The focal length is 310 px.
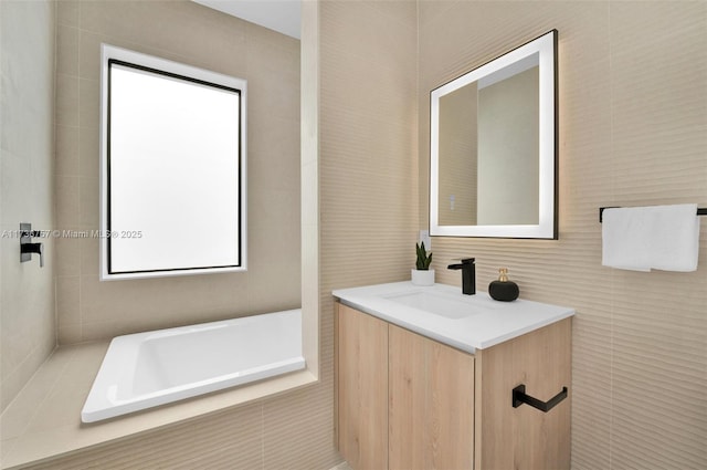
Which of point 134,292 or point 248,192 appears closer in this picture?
point 134,292

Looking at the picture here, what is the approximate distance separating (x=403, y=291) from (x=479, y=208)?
54 centimetres

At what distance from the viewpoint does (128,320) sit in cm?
192

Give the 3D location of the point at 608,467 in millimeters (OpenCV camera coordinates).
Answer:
(866, 789, 1046)

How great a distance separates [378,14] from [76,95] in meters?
1.77

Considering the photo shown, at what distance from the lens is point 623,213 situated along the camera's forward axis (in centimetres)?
96

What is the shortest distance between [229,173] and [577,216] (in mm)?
2186

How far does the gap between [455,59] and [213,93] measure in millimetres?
1719

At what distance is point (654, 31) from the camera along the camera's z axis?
0.96m

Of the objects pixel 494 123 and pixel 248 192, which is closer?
pixel 494 123

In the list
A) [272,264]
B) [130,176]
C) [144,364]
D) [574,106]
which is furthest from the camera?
[272,264]

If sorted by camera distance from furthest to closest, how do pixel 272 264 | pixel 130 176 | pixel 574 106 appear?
pixel 272 264 > pixel 130 176 > pixel 574 106

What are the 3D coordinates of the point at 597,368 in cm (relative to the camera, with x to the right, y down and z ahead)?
(85, 46, 107)

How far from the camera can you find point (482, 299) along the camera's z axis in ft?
4.36

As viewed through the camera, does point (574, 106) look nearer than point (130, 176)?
Yes

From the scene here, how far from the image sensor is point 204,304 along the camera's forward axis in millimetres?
2174

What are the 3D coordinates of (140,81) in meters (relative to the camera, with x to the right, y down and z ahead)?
(-1.40, -1.01, 2.03)

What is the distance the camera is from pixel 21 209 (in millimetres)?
1276

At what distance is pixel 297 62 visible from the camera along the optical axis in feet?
8.20

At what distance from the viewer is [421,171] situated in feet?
5.85

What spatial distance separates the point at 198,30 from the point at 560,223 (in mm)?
2513

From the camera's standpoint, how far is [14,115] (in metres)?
1.23

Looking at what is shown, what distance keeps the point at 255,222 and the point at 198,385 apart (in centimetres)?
134
